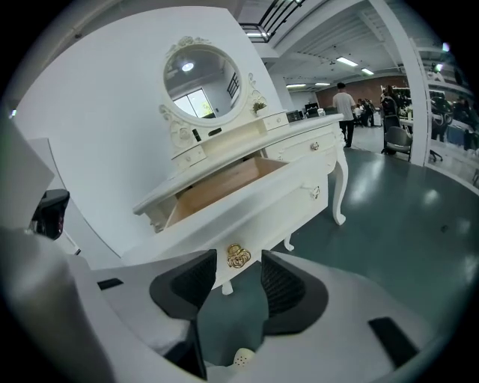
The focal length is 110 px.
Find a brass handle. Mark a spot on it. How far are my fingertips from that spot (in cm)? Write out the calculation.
Where the fingertips would meet: pixel (233, 247), depth ≈ 10.7 cm
Brass handle: pixel (239, 256), depth ≈ 14.0 cm
Ahead = object depth − fingertip depth = 14.0 − 10.7 = 3.3 cm
Right of the fingertips ≈ 0.5 cm
Down from the fingertips ≈ 3.1 cm
Distance = √(ahead² + right² + down²) = √(3.3² + 0.5² + 3.1²) = 4.6 cm
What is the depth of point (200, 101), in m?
4.434
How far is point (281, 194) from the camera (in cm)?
15.6
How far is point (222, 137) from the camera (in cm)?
58.9
